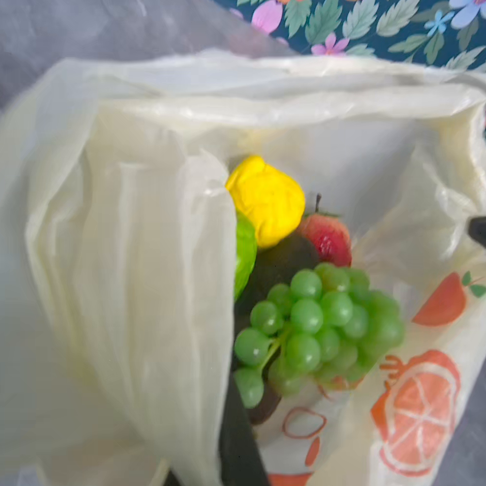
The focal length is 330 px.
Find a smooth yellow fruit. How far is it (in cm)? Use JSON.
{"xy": [268, 195], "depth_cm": 23.4}
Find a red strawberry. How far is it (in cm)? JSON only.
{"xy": [322, 230], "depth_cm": 25.9}
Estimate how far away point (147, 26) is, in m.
0.33
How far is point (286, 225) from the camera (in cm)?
23.6
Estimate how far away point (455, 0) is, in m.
0.46
